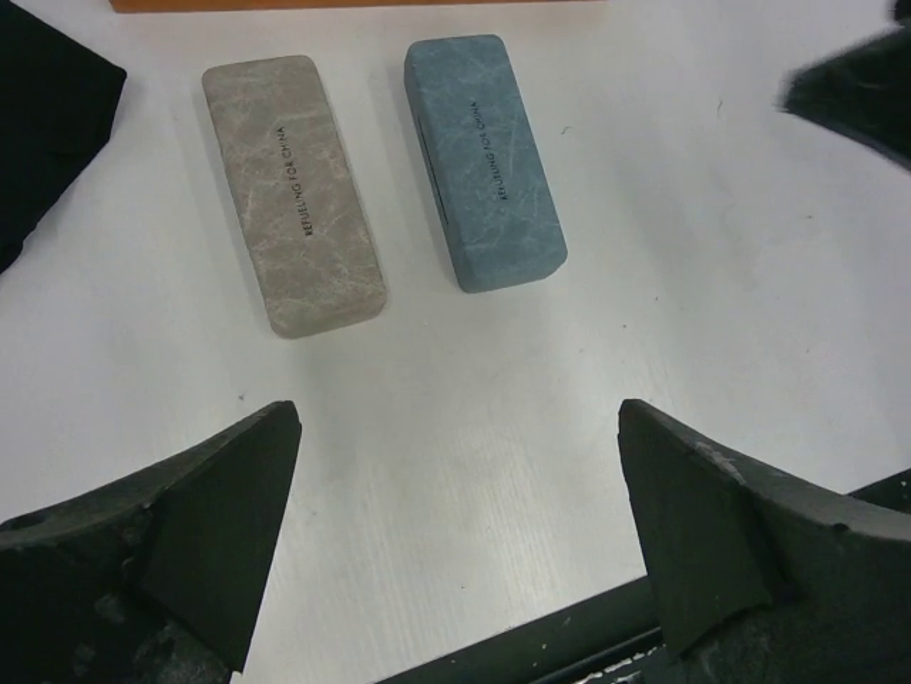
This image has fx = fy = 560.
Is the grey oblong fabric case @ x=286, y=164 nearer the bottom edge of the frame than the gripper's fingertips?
No.
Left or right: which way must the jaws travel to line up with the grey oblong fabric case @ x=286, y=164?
left
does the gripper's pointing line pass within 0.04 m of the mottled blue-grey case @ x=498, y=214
No.
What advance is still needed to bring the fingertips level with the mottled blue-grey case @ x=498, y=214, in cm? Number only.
19.3
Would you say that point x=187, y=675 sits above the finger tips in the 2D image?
No.
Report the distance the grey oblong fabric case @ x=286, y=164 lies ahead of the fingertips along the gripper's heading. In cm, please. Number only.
19.5
